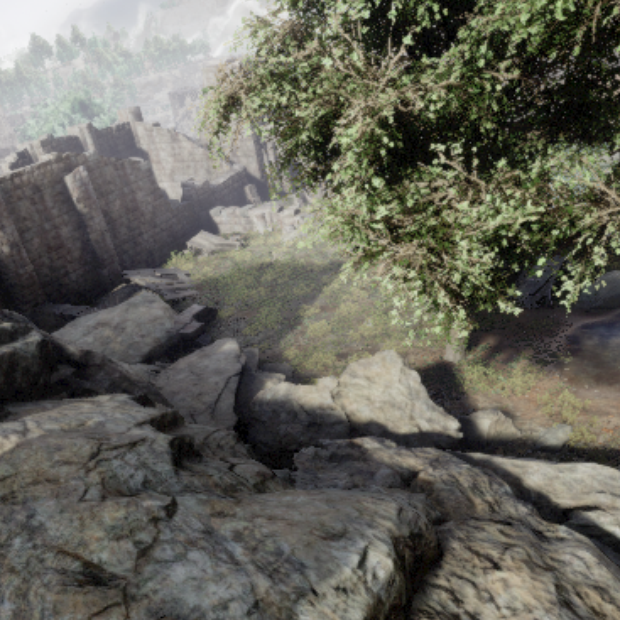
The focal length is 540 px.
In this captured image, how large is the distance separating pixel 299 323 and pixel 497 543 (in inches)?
635

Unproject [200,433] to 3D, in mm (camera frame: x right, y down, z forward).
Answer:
(-1708, 1916, 8071)

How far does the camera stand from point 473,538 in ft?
19.8

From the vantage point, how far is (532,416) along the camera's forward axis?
13695mm

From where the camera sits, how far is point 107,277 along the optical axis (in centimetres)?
3046

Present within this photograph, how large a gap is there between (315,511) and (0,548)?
10.1 ft

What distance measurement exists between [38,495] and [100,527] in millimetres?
1194

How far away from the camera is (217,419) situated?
43.4 feet

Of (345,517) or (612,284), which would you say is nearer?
(345,517)

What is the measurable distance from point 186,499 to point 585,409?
37.5 feet

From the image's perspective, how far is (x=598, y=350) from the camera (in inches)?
622

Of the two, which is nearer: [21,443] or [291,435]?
[21,443]

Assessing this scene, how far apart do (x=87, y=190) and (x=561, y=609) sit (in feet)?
96.0

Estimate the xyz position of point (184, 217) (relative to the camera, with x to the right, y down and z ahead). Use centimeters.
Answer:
(-831, -591, 3613)

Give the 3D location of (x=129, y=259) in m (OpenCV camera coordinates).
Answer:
(-10.81, -2.87, 32.20)

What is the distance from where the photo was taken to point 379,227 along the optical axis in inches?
324

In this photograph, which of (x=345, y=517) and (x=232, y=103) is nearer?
(x=345, y=517)

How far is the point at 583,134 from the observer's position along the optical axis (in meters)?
11.5

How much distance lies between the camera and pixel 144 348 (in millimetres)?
21022

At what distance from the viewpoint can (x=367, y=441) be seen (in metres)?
8.95

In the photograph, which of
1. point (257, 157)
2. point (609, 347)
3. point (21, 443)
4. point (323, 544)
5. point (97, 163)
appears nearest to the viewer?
point (323, 544)

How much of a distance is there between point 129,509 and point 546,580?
432 cm

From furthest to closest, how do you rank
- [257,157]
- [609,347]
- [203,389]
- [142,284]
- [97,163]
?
[257,157] > [97,163] > [142,284] > [609,347] > [203,389]
